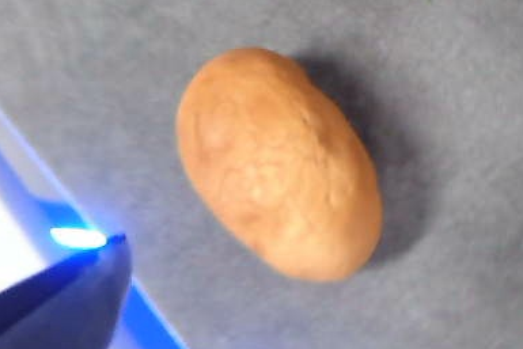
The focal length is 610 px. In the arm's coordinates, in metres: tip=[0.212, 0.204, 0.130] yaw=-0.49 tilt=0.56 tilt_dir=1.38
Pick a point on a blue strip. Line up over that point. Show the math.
Blue strip: pixel (139, 346)
Spot straight below the gripper: (411, 259)
Gap right in the picture ≈ -0.023 m
Gap up in the picture ≈ -0.006 m
Picture right, in the arm's axes = (cos(yaw), sin(yaw)) = (cos(-0.49), sin(-0.49)) = (0.882, -0.471)
Picture up, in the arm's axes = (-sin(yaw), cos(yaw)) = (0.471, 0.882)
Move = gap right * picture right + gap up * picture up = -0.023 * (0.882, -0.471) + (-0.006) * (0.471, 0.882) = (-0.023, 0.006) m
Goal = tip + move = (0.212, 0.204) + (-0.023, 0.006) = (0.189, 0.210) m
Distance to move = sqrt((-0.023)^2 + 0.006^2) = 0.024 m
Lined up already (within 0.02 m)? 0.024 >= 0.02, so no
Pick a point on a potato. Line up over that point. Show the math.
Potato: pixel (275, 159)
Spot straight below the gripper: (411, 259)
Gap right in the picture ≈ -0.041 m
Gap up in the picture ≈ 0.035 m
Picture right, in the arm's axes = (cos(yaw), sin(yaw)) = (cos(-0.49), sin(-0.49)) = (0.882, -0.471)
Picture up, in the arm's axes = (-sin(yaw), cos(yaw)) = (0.471, 0.882)
Move = gap right * picture right + gap up * picture up = -0.041 * (0.882, -0.471) + 0.035 * (0.471, 0.882) = (-0.020, 0.050) m
Goal = tip + move = (0.212, 0.204) + (-0.020, 0.050) = (0.192, 0.254) m
Distance to move = sqrt((-0.020)^2 + 0.050^2) = 0.054 m
Lined up already (within 0.02 m)? 0.054 >= 0.02, so no
